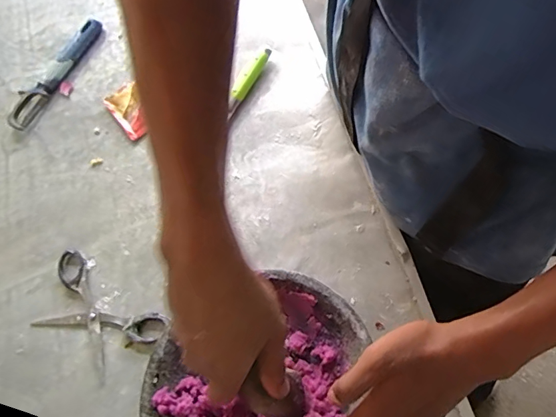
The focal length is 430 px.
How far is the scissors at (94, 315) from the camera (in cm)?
45.6
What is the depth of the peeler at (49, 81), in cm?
58.1
